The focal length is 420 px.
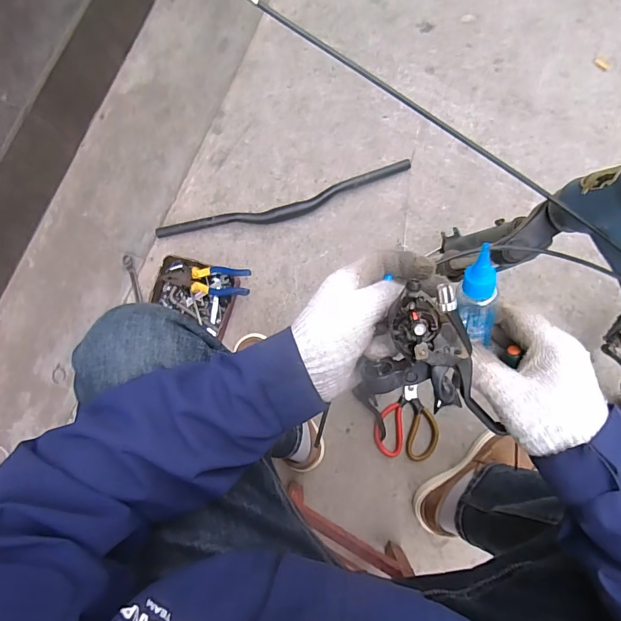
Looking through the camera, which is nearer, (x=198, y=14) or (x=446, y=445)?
(x=446, y=445)

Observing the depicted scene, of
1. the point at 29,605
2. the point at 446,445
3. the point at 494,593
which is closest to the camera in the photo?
the point at 29,605

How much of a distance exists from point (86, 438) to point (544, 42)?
3.677 feet

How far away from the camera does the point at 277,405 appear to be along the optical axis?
321 millimetres

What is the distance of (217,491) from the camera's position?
0.33 metres

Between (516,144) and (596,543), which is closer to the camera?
(596,543)

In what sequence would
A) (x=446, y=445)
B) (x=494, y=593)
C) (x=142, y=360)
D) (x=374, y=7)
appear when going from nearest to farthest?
(x=142, y=360) < (x=494, y=593) < (x=446, y=445) < (x=374, y=7)

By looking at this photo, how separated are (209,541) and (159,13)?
110.5cm

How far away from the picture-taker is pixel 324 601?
0.25 m

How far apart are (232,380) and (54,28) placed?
88.8 centimetres

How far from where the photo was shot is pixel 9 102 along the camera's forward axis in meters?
0.79

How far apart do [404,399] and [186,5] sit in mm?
1004

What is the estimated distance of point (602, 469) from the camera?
0.28 meters

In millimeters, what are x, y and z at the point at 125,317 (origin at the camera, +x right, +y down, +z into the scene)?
(-173, 7, 392)

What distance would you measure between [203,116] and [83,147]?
0.28 meters

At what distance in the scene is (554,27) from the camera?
2.953ft

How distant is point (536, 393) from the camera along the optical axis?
310 millimetres

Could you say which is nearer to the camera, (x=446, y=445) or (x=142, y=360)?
(x=142, y=360)

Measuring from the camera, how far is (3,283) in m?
0.92

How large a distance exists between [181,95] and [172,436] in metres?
0.90

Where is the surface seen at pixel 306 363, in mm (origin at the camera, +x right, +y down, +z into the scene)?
(-3, 40, 314)

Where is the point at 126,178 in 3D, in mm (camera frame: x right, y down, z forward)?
(-409, -294, 936)

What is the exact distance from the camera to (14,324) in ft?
2.99
